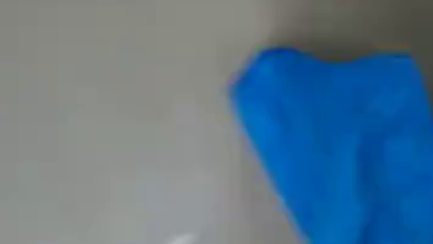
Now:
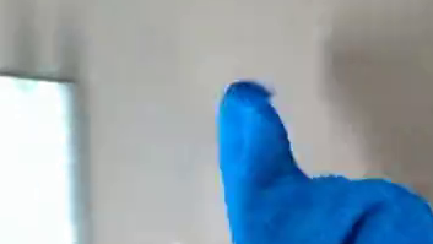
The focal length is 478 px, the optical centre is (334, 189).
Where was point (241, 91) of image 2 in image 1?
moved
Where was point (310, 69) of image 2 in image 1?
[107, 105]
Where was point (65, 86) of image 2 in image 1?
out of view
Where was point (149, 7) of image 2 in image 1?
out of view
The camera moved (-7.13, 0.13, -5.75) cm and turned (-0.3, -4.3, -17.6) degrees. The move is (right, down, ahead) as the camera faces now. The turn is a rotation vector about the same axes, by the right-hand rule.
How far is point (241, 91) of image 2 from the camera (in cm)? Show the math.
Match in image 1: it moved, so can't triangulate
Estimated depth: about 17.8 cm
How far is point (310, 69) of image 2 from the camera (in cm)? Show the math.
Match in image 1: (107, 105)
Lens distortion: small
With the camera's turn undone = (107, 105) rotated by (0.3, 4.3, 17.6) degrees = (184, 47)
Parallax in x = 184 - 310 = -126 px
Pixels from centre = 184 - 334 = -150 px
Depth = (focal length * move right - pixels from centre * move ahead) / parallax = (478 * (-7.13) - (-150) * (-5.75)) / (-126) = (-3408.14 - 862.5) / (-126) = -4270.64 / (-126) = 33.9 cm
